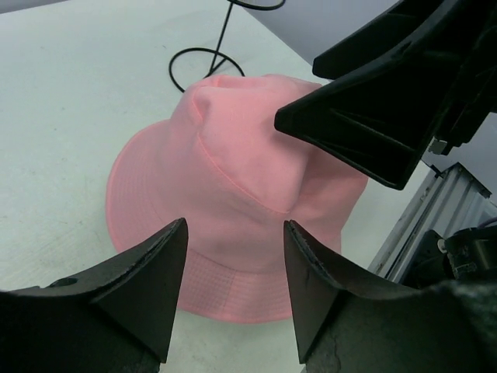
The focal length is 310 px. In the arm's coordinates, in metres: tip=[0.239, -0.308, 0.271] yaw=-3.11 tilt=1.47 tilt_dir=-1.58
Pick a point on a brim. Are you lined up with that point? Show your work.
Brim: pixel (225, 287)
Spot straight below the gripper: (193, 293)
Gap right in the image ≈ 0.025 m
Gap up in the image ≈ 0.005 m
Image right, in the arm's axes = (cos(yaw), sin(yaw)) = (cos(-3.11), sin(-3.11)) = (-1.000, -0.032)
Image up, in the arm's axes = (-sin(yaw), cos(yaw)) = (0.032, -1.000)
Move = gap right * image right + gap up * image up = 0.025 * (-1.000, -0.032) + 0.005 * (0.032, -1.000) = (-0.025, -0.006) m
Target = tip + move = (0.239, -0.308) + (-0.025, -0.006) = (0.214, -0.314) m
Distance to move = sqrt((-0.025)^2 + (-0.006)^2) = 0.026 m
Lined up (within 0.02 m)? 0.026 >= 0.02, so no
